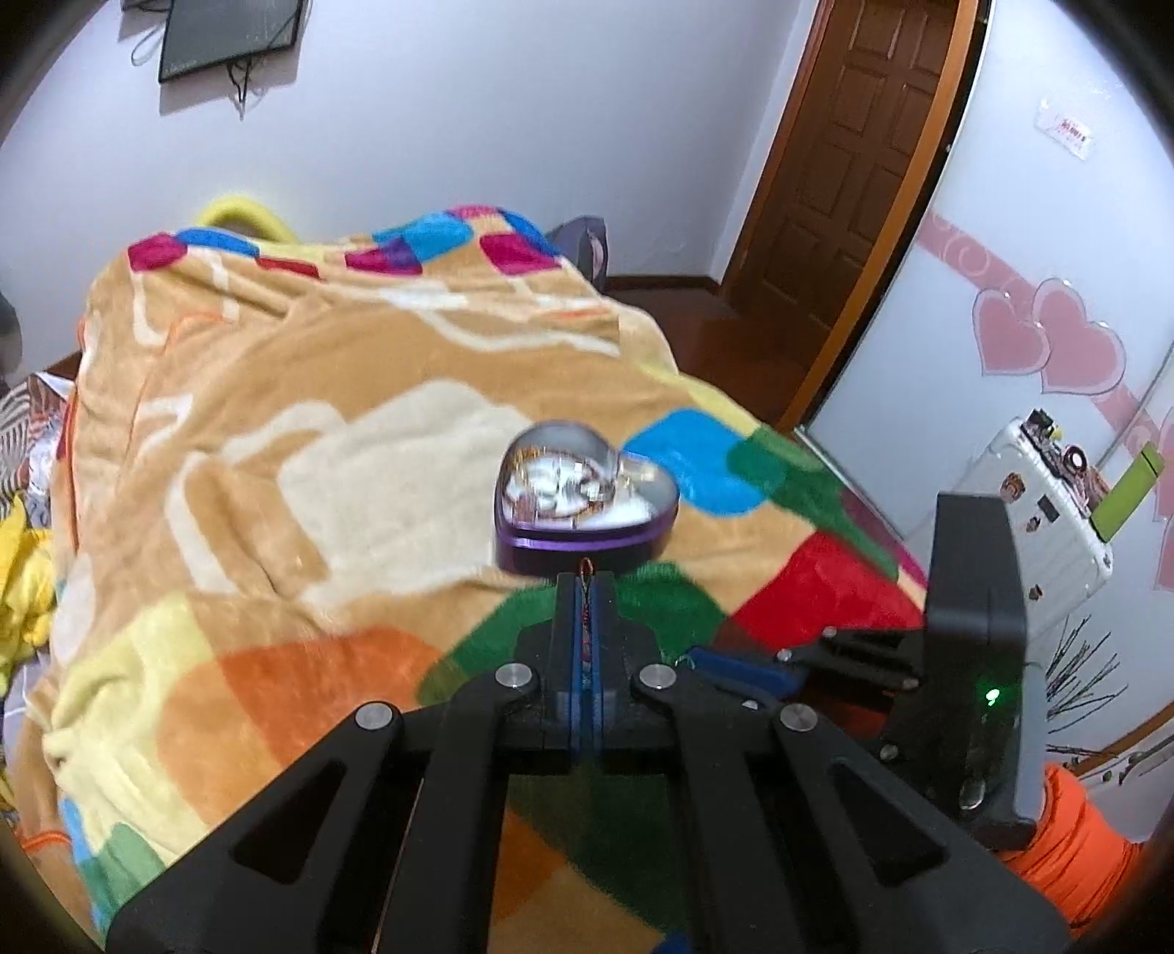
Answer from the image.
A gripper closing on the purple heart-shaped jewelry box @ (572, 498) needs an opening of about 95 millimetres.
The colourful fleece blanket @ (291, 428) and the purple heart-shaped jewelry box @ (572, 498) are 194 millimetres apart.
